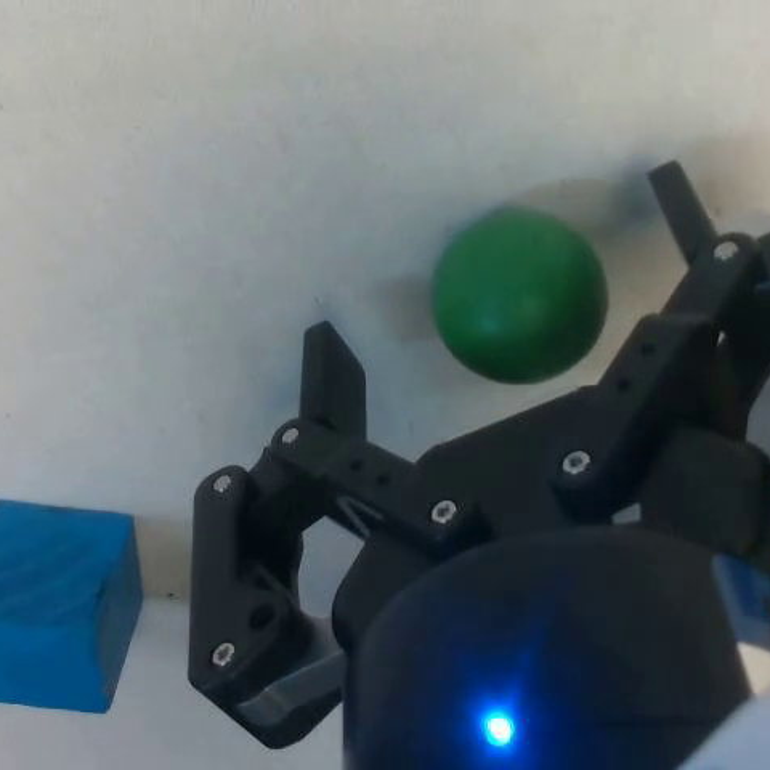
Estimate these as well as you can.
Input: Do you know how wide the small green ball is (centimeters)? Tell me briefly.
Output: The small green ball: about 4.1 centimeters.
Input: distance camera the small green ball
[centimeters] Tell me briefly.
Output: 22.1 centimeters from the camera.
Input: Checking: how far is the blue cube from my camera right now (centimeters)? Tell me briefly.
Output: Roughly 30.9 centimeters.
